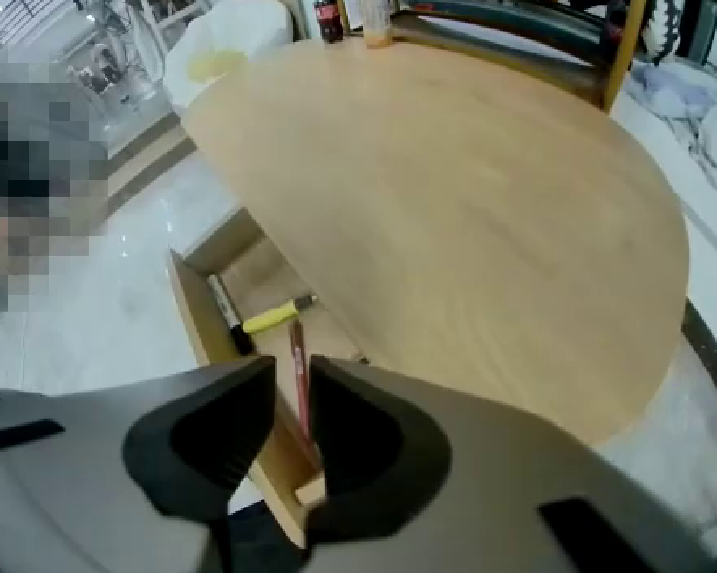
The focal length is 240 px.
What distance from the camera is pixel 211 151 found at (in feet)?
1.05

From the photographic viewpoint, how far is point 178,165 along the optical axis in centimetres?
107.2

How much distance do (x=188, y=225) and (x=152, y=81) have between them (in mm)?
1955

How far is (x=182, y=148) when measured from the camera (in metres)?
1.05

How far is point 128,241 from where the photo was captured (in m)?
0.88

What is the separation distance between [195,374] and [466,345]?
17.7 cm

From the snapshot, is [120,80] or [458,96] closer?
[458,96]

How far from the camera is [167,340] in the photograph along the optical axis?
0.67 m

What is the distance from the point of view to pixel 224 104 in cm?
39.2

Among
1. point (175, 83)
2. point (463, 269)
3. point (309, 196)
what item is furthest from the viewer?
point (175, 83)

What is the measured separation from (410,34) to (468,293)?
73.9 centimetres

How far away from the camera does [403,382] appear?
93 millimetres

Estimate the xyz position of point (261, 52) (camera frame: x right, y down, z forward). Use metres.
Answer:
(-0.446, -1.230, 0.865)

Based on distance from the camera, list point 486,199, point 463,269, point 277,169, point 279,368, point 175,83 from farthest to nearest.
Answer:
point 175,83
point 279,368
point 277,169
point 486,199
point 463,269

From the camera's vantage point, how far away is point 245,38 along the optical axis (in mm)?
853

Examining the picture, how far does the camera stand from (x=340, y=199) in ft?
0.81

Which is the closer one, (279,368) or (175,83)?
(279,368)

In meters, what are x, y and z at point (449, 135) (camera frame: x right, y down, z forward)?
(0.119, -0.177, 0.267)

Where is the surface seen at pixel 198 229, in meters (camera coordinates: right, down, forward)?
(-0.674, -0.231, 0.873)

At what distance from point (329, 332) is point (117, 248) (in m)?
1.33

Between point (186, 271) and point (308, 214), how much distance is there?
0.699 feet

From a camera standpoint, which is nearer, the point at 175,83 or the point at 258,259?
the point at 258,259

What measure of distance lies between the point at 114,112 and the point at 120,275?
7.503 feet
